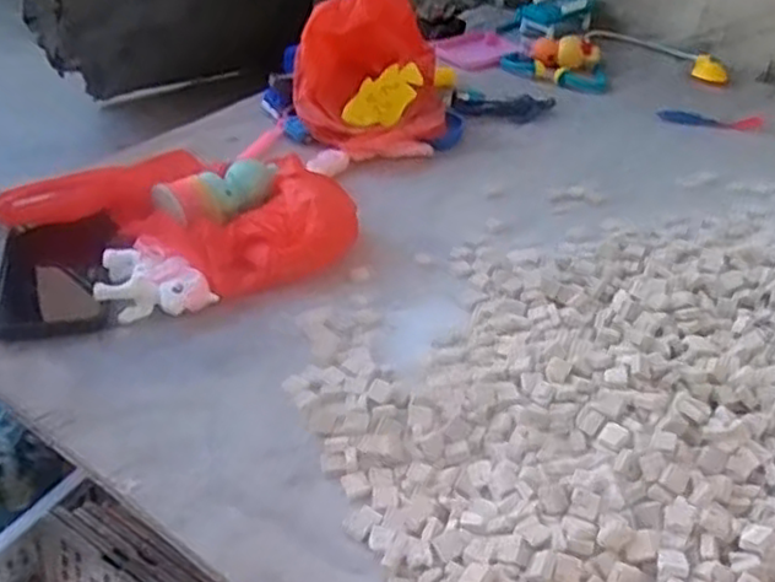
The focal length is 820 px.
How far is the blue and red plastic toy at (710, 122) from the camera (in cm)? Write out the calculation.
Edges: (658, 116), (763, 124)
Actual size ≈ 12.8 cm
Size in the image = √((763 - 658)² + (124 - 116)²) = 105 px
Depth = focal length × actual size / size in the image = 820 × 12.8 / 105 = 100.0 cm
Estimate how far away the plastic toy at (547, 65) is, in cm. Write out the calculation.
Edges: (502, 58), (608, 85)
Actual size ≈ 14.5 cm
Size in the image = √((608 - 502)² + (85 - 58)²) = 109 px
Depth = focal length × actual size / size in the image = 820 × 14.5 / 109 = 109.1 cm
